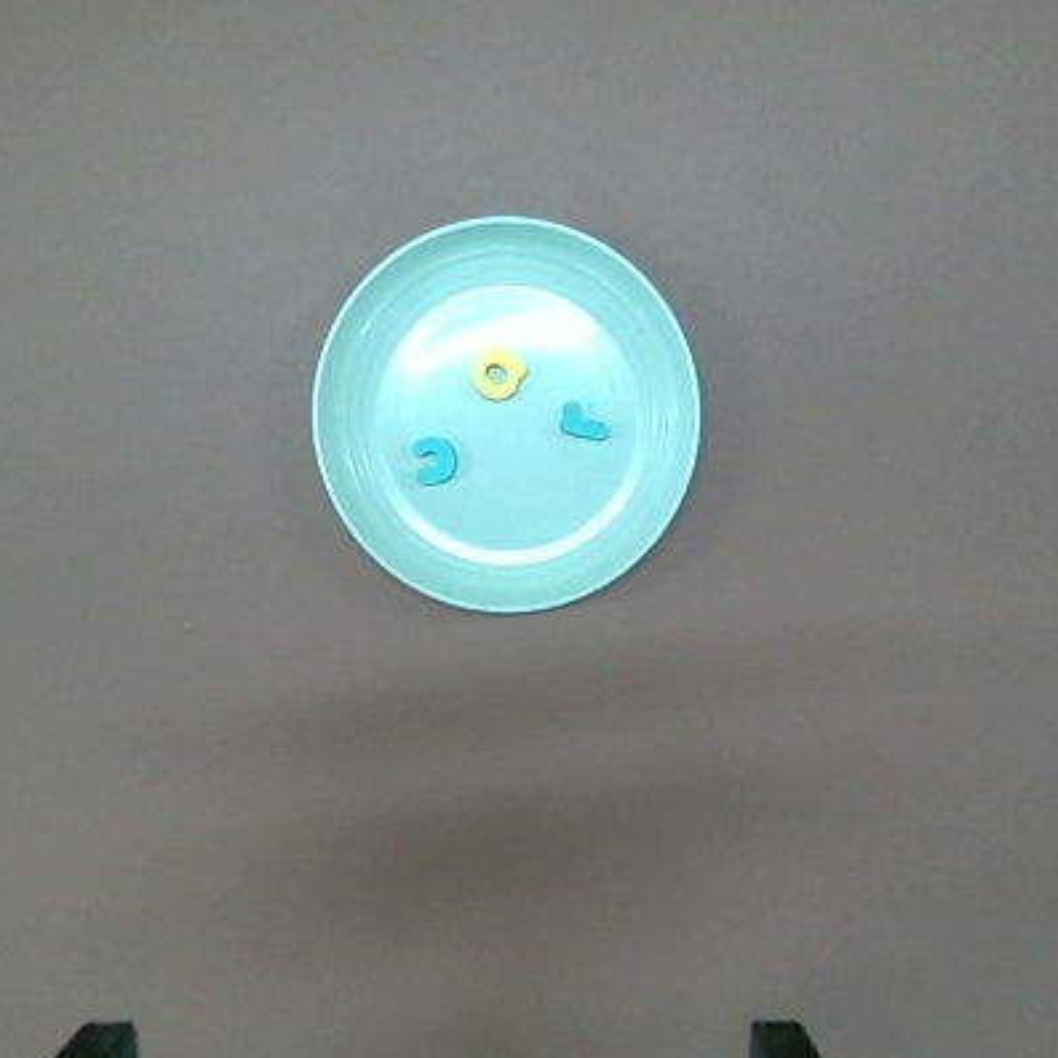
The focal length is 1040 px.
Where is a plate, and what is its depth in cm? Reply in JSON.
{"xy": [508, 394], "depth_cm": 54.0}
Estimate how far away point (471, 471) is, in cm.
55.0
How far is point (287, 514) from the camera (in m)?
0.560
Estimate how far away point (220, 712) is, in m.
0.583
